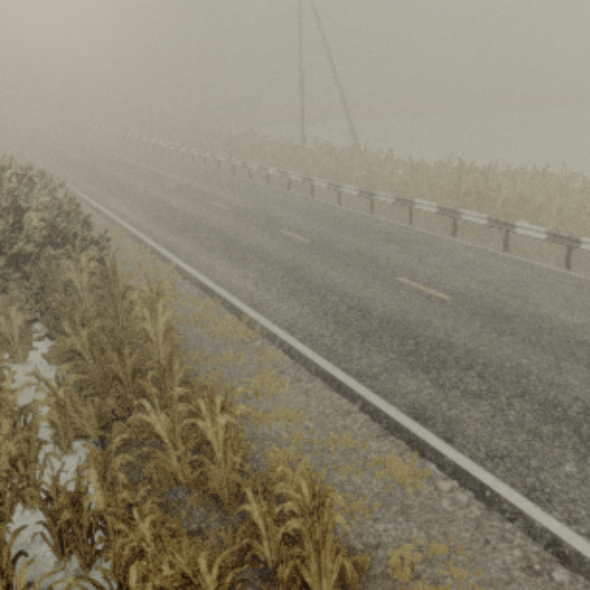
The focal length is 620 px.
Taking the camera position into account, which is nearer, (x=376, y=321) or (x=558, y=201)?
(x=376, y=321)

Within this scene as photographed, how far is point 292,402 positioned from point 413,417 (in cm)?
203

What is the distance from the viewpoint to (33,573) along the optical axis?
24.4ft

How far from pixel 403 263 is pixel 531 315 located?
4169 millimetres

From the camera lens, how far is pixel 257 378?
10.7 metres

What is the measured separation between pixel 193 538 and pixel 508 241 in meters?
12.7

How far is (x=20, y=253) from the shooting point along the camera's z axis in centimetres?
1336

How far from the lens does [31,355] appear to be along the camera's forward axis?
43.6 feet

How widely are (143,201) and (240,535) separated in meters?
20.6

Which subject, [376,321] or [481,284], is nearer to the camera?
[376,321]

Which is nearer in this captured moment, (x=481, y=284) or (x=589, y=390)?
(x=589, y=390)

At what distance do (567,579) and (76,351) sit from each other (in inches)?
312

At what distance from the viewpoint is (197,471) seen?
7712 mm

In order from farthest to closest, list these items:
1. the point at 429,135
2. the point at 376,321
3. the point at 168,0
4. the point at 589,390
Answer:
the point at 168,0
the point at 429,135
the point at 376,321
the point at 589,390

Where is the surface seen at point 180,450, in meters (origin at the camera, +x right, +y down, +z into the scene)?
(-1.49, 2.01, 8.16)

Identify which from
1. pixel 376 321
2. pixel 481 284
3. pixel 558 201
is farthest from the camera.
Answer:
pixel 558 201

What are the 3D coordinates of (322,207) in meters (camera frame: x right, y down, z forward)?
(1.04, -3.27, 22.57)

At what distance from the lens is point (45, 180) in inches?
702

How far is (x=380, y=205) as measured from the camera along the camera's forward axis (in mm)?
22807
